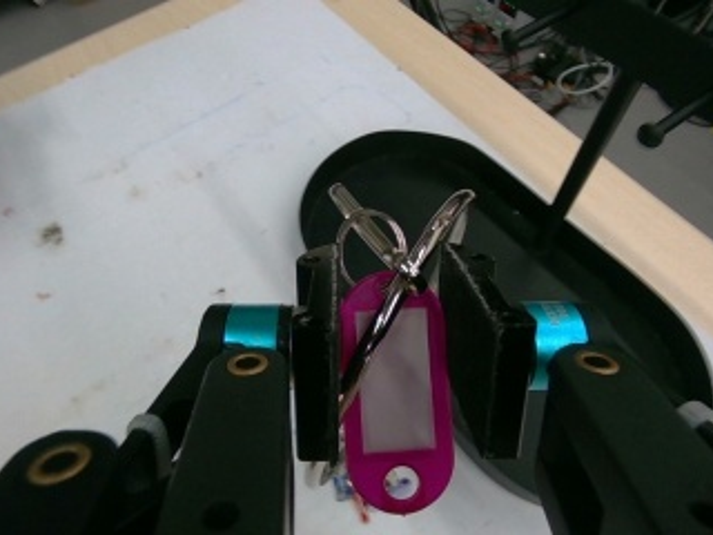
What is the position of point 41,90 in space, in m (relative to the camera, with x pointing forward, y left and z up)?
(0.491, 0.329, 0.185)

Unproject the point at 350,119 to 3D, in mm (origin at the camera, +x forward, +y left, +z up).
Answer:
(427, 5, 131)

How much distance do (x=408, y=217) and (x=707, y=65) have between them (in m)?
0.216

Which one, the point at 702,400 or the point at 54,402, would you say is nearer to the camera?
the point at 702,400

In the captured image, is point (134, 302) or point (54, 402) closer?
point (54, 402)

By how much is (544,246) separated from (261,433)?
12.83 inches

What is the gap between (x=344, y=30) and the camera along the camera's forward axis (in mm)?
488

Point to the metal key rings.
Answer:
[375, 235]

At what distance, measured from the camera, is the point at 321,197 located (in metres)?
0.383

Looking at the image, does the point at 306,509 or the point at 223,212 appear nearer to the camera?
the point at 306,509

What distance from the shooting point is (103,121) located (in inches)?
17.36

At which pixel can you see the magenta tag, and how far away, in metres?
[404, 415], 0.099 metres

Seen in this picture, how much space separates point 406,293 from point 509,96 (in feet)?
1.324

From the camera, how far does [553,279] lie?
1.121 ft

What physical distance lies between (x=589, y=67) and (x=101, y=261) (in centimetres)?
138.5

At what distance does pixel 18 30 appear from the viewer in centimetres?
150.1

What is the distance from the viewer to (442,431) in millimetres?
99

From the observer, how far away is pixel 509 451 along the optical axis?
8.3cm

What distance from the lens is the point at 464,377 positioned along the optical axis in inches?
3.57
